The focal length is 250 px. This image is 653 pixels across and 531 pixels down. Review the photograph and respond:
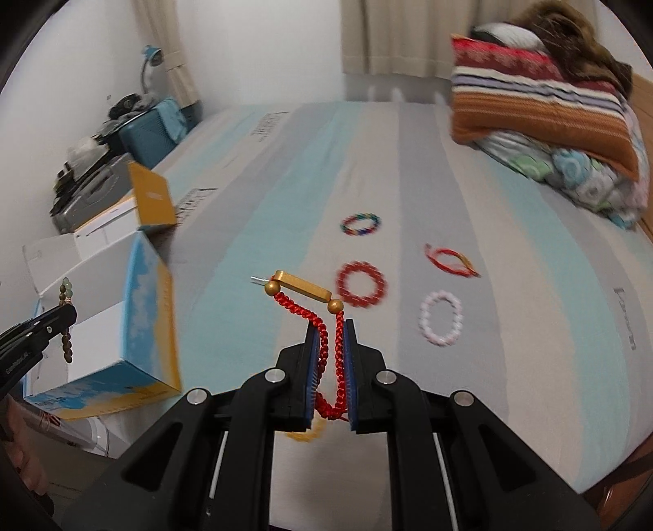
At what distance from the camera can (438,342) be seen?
0.283 m

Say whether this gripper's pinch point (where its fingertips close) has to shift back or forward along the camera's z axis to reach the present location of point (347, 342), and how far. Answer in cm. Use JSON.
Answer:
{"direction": "back", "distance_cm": 2.8}

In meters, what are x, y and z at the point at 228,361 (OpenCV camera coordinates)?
(-0.135, 0.123, 0.290)

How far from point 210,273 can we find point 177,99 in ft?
3.803

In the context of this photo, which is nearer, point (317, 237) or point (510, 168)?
point (317, 237)

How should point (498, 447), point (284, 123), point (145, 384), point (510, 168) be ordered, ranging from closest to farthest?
point (498, 447)
point (145, 384)
point (510, 168)
point (284, 123)

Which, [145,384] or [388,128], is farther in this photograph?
[388,128]

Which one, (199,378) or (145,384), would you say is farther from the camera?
(199,378)

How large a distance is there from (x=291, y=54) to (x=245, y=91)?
1.029 ft

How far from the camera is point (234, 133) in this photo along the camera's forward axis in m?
0.884

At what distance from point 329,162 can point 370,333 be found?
496 mm

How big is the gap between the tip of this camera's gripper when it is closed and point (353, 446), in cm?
17.8

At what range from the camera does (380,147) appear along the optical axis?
686 millimetres

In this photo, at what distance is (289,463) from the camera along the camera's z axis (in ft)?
0.674

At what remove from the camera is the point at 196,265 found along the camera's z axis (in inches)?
16.19

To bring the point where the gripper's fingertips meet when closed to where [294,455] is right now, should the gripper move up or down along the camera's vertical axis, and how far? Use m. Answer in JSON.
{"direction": "down", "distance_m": 0.166}

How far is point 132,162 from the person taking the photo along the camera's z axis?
0.949 ft

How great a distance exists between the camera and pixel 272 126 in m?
0.879

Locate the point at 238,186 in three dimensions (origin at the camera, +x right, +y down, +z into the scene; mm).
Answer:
(-249, -210, 602)

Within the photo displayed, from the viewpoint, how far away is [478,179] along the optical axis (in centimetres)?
55.8

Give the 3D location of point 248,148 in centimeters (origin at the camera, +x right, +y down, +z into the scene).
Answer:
(-29.9, -41.4, 78.0)

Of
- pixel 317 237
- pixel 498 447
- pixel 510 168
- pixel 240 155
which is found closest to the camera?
pixel 498 447

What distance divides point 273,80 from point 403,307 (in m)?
1.210

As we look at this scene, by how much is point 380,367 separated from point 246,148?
35.04 inches

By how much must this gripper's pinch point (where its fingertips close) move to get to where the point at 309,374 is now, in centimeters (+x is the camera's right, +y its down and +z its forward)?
(-0.9, 0.0, -5.1)

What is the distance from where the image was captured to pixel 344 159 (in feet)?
2.108

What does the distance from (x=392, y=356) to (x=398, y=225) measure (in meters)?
0.248
